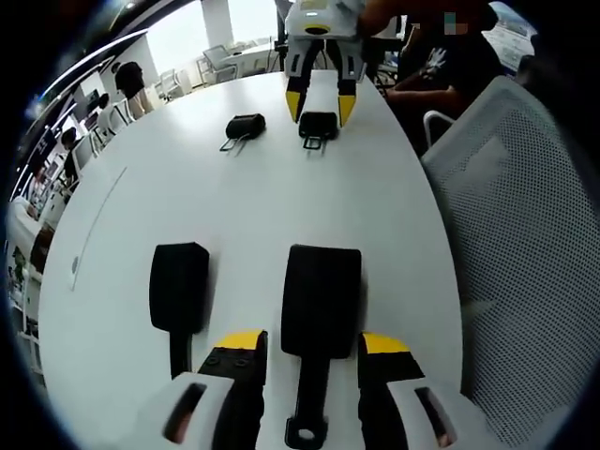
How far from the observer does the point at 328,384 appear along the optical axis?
11.1 centimetres

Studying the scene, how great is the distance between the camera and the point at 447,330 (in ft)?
0.401

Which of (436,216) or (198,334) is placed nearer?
(198,334)

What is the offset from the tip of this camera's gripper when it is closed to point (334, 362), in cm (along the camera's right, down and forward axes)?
(1.3, 2.8, 0.4)

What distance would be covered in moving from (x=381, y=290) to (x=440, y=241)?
0.080 metres

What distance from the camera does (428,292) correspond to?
0.139 metres

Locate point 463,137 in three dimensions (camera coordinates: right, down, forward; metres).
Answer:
(0.177, -0.117, 0.156)

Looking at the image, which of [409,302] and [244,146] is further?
[244,146]

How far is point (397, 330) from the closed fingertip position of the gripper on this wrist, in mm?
63

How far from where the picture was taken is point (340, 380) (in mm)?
113

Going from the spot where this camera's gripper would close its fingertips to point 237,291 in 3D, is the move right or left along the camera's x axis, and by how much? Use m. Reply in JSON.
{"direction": "left", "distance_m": 0.061}

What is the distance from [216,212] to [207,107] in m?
0.356

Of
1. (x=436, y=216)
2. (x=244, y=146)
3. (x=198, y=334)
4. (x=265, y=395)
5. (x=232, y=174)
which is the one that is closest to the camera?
(x=265, y=395)

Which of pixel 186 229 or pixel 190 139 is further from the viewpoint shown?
pixel 190 139

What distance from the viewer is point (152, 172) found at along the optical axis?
0.236 m

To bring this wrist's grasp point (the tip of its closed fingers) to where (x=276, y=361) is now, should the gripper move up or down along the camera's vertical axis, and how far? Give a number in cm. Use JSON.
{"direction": "down", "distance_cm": 2.8}

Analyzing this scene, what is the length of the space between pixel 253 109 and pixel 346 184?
0.258 m

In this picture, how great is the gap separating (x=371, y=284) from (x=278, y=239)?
85 mm

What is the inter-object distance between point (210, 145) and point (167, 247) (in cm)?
19.1

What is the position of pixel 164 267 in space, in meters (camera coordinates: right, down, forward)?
(-0.115, 0.023, 0.125)

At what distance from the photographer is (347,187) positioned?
0.634ft

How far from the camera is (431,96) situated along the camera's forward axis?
431 mm

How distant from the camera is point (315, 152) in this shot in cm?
22.3

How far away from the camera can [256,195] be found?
0.633 ft

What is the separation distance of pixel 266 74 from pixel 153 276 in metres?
0.643

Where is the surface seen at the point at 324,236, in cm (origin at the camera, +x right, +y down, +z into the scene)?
(1.2, -0.2, 16.7)

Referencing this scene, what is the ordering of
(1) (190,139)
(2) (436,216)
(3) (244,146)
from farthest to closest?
(1) (190,139), (3) (244,146), (2) (436,216)
